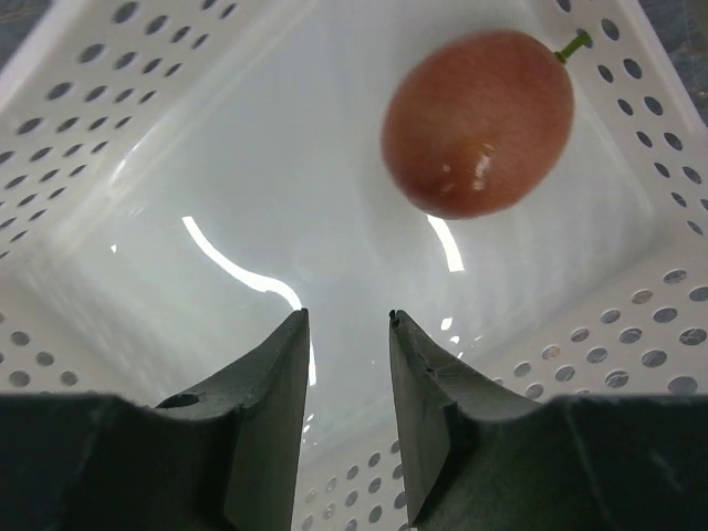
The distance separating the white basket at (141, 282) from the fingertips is one hundred twenty-five millimetres.
